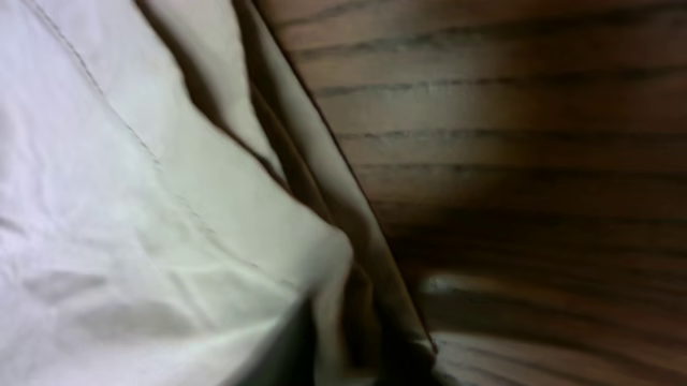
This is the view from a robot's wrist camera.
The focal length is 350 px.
The distance between the lens and the spot at (90, 75) is 3.9 inches.
Of the spot at (52, 187) and the spot at (491, 306), the camera is closer to the spot at (491, 306).
From the spot at (282, 225) to the spot at (90, 75) it is 2.8 inches.
The vector from the spot at (52, 187) to the spot at (451, 234) has a length of 5.4 inches.
From the viewpoint of this photo, the spot at (254, 123) is 3.4 inches away.
